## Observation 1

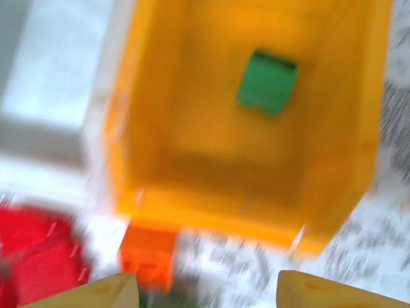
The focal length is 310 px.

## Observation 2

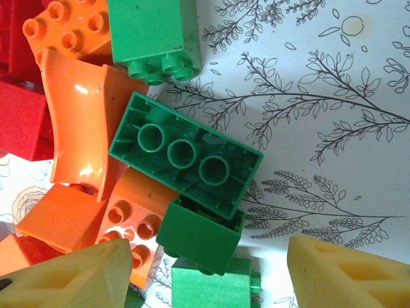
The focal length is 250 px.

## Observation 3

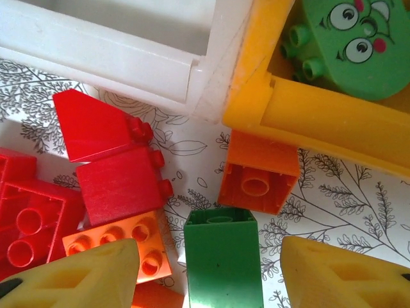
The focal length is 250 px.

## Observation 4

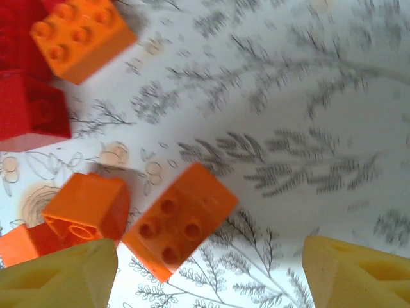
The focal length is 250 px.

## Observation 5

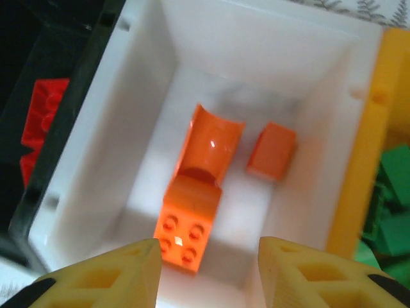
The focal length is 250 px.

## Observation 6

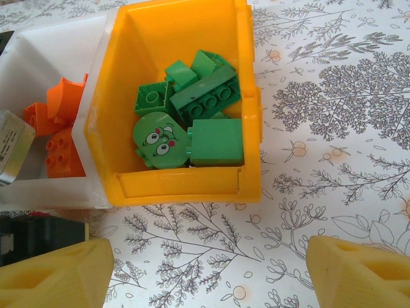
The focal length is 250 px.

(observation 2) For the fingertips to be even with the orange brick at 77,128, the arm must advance 4 centimetres.
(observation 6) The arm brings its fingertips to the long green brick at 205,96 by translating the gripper 0 centimetres left, 2 centimetres up and 16 centimetres forward.
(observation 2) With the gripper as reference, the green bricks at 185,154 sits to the left.
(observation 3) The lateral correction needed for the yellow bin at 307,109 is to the right.
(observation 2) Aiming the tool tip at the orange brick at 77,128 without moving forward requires 6 centimetres left and 3 centimetres up.
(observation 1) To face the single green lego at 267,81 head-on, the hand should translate 4 centimetres right and 4 centimetres up.
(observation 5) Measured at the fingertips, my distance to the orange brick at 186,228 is 5 centimetres.
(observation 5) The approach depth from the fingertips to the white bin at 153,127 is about 11 centimetres.
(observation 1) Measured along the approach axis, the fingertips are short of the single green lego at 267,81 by 12 centimetres.
